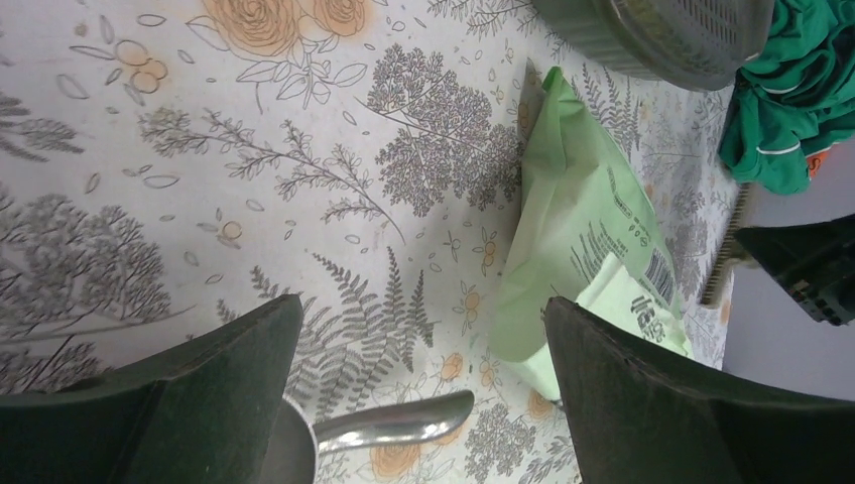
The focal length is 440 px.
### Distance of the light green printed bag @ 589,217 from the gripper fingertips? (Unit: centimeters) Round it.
16 cm

